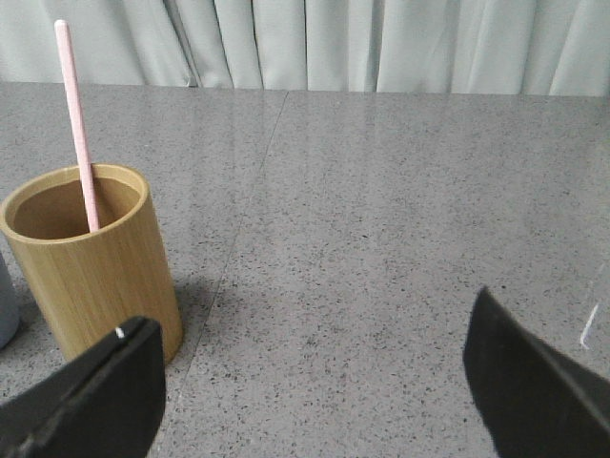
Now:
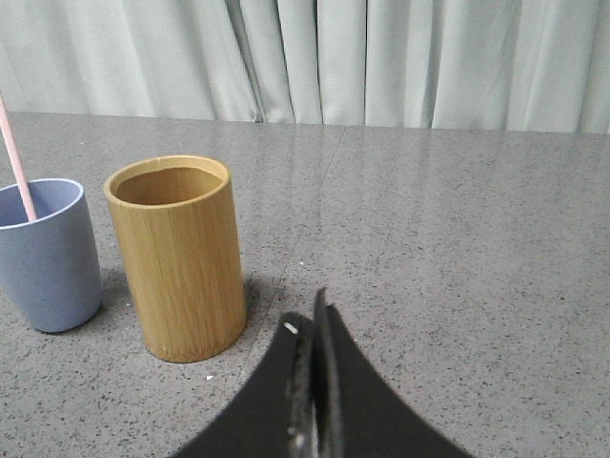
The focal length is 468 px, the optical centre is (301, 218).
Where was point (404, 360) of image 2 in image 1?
[349, 368]
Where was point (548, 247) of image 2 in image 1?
[490, 229]
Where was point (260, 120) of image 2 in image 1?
[195, 85]
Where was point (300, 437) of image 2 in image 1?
on the gripper
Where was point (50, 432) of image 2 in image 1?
out of view
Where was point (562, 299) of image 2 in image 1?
[503, 287]
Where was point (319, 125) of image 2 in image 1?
[259, 90]
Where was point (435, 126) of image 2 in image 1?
[379, 89]
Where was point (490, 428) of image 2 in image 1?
[433, 440]
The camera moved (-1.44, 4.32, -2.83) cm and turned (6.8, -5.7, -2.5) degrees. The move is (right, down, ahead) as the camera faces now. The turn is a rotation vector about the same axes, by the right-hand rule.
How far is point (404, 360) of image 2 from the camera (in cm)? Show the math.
Match in image 1: (349, 368)
Lens distortion: small
With the camera's turn undone = (349, 368) rotated by (-6.8, 5.7, 2.5) degrees = (392, 438)
Shift in y = 438 - 360 = 78 px
Pixels from centre = 438 - 218 = 220 px
Depth = (focal length × move down - pixels from centre × move ahead) / shift = (468 × 4.32 - 220 × (-2.83)) / 78 = (2021.76 - (-622.6)) / 78 = 2644.36 / 78 = 33.9 cm
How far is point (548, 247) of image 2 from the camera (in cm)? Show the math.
Match in image 1: (490, 229)
Lens distortion: small
With the camera's turn undone = (490, 229) rotated by (-6.8, 5.7, 2.5) degrees = (547, 297)
Shift in y = 297 - 247 = 50 px
Pixels from centre = 297 - 218 = 79 px
Depth = (focal length × move down - pixels from centre × move ahead) / shift = (468 × 4.32 - 79 × (-2.83)) / 50 = (2021.76 - (-223.57)) / 50 = 2245.33 / 50 = 44.9 cm
